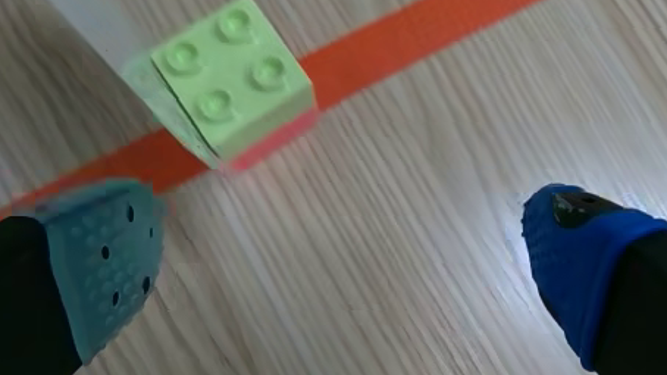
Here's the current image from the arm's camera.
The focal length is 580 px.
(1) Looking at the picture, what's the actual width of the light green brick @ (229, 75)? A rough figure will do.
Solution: 3 centimeters
